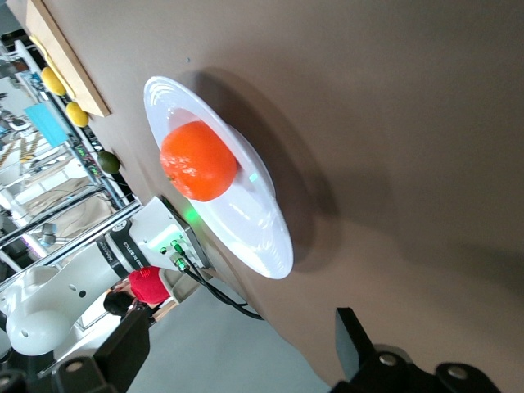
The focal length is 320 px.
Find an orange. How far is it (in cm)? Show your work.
Pixel: (198, 160)
Edge pixels: (172, 130), (222, 192)
Size in pixels = √((222 - 172)² + (192 - 130)²) = 80 px
Physical size ≈ 7.1 cm
Depth = focal length · physical size / size in pixels = 320 · 7.1 / 80 = 28.4 cm
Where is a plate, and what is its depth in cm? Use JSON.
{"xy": [264, 239], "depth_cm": 31.3}
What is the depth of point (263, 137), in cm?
25.1
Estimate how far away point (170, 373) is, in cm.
75.7
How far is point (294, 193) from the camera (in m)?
0.263
